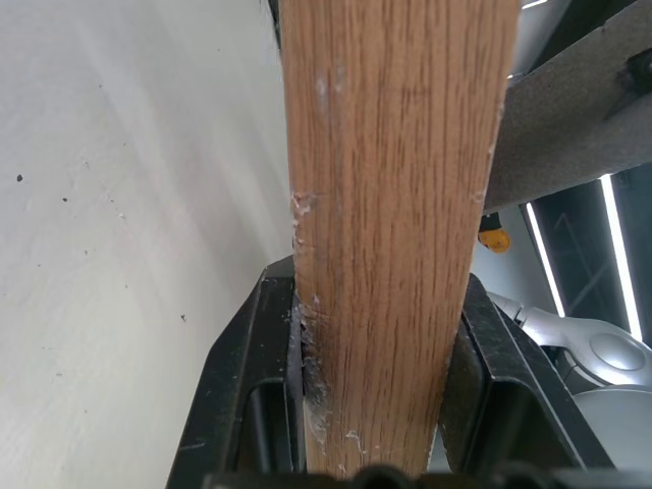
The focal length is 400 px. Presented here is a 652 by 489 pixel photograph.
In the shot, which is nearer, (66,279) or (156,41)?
(66,279)

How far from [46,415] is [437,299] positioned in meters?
0.14

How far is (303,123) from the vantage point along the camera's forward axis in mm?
55

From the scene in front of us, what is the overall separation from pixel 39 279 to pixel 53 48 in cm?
10.4

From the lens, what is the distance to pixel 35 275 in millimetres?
144

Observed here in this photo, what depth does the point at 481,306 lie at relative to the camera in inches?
2.85

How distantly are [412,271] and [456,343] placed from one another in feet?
0.06

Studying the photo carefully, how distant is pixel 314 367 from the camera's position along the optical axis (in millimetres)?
73

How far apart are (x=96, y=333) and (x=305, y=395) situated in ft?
0.41

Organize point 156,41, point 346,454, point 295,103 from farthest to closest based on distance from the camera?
point 156,41
point 346,454
point 295,103

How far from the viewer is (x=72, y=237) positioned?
0.16 meters

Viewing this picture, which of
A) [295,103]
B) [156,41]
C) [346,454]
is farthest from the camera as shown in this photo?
[156,41]

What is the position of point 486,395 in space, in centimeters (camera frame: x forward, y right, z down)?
(6.0, 2.4, 2.3)

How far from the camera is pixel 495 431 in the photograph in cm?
6.2

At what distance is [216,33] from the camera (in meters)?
0.35

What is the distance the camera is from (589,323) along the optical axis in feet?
1.20

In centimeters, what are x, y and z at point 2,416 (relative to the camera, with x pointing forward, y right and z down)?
(12.4, -10.1, 5.3)

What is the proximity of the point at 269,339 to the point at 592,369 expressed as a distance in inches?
14.20

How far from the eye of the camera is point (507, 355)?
0.06 meters

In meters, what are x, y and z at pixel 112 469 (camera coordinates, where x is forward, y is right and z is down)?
(0.156, -0.084, 0.088)

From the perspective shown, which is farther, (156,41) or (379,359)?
(156,41)

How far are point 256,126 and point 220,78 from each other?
2.64 inches

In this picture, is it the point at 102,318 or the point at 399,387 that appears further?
the point at 102,318
